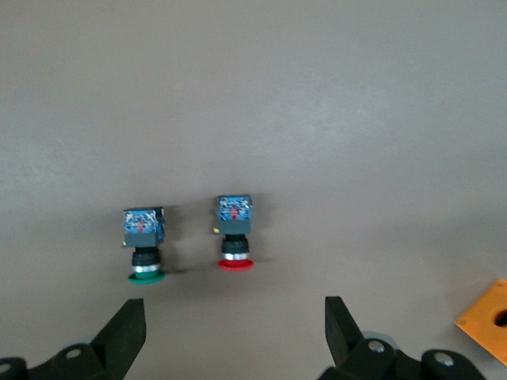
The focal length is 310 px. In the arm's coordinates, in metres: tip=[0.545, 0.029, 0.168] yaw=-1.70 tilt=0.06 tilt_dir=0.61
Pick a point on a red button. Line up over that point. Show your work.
Red button: at (235, 229)
Where the gripper would land: (250, 233)
Error right in the picture ≈ -0.013 m
Error up in the picture ≈ 0.009 m
Picture right, in the arm's axes = (cos(yaw), sin(yaw)) = (cos(-1.70), sin(-1.70)) = (-0.129, -0.992)
Picture up, in the arm's axes = (-sin(yaw), cos(yaw)) = (0.992, -0.129)
Move = error right × picture right + error up × picture up = -0.013 × (-0.129, -0.992) + 0.009 × (0.992, -0.129) = (0.011, 0.012) m
Goal = tip + move = (0.545, 0.029) + (0.011, 0.012) = (0.556, 0.041) m
Distance to move = √(0.011² + 0.012²) = 0.016 m
Lined up to begin with (within 0.02 m)? 0.016 < 0.02, so yes
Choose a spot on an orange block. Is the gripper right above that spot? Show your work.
Orange block: at (487, 321)
Where the gripper would land: (250, 233)
Error right in the picture ≈ 0.247 m
Error up in the picture ≈ -0.089 m
Picture right, in the arm's axes = (cos(yaw), sin(yaw)) = (cos(-1.70), sin(-1.70)) = (-0.129, -0.992)
Picture up, in the arm's axes = (-sin(yaw), cos(yaw)) = (0.992, -0.129)
Move = error right × picture right + error up × picture up = 0.247 × (-0.129, -0.992) + (-0.089) × (0.992, -0.129) = (-0.120, -0.234) m
Goal = tip + move = (0.545, 0.029) + (-0.120, -0.234) = (0.425, -0.205) m
Distance to move = √((-0.120)² + (-0.234)²) = 0.263 m
Lined up (within 0.02 m)? 0.263 ≥ 0.02, so no
